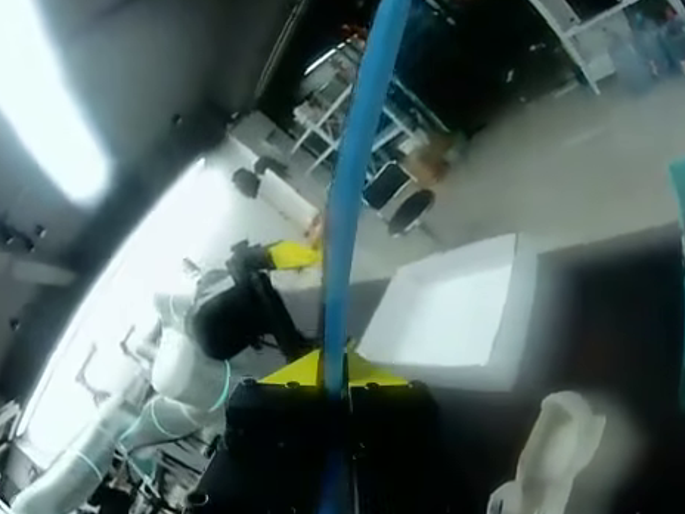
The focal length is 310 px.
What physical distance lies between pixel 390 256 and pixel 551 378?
2699mm

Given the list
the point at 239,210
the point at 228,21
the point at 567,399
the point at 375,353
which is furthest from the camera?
the point at 239,210

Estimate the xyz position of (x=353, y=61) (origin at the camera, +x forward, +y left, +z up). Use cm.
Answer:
(290.4, -12.8, 211.2)

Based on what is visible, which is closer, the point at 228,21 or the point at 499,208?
the point at 499,208

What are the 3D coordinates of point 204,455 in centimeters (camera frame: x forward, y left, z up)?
(174.7, 97.3, -144.2)

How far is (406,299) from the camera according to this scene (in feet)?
2.36

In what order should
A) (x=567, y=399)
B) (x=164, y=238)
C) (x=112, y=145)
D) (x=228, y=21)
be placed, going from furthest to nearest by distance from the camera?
(x=164, y=238), (x=112, y=145), (x=228, y=21), (x=567, y=399)

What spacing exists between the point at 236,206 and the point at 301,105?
1.86m

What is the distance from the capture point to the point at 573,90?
198.6 centimetres

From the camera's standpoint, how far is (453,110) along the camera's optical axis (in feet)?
11.54

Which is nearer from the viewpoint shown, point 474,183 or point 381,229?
point 474,183

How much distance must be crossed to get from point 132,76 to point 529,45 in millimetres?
4591

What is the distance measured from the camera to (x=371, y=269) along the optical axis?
3.24 m

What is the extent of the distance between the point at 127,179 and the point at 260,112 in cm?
261.9

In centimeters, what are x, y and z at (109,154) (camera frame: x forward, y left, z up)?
(317.5, 313.6, 133.4)

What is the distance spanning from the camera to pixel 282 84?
457.3 centimetres

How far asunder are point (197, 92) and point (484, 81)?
13.483 ft

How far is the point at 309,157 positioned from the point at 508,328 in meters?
5.21

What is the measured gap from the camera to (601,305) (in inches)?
14.84

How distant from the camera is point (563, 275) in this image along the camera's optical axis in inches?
19.08

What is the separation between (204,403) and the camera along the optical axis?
41.1cm

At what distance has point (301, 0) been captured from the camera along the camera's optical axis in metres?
2.81

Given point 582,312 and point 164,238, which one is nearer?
point 582,312
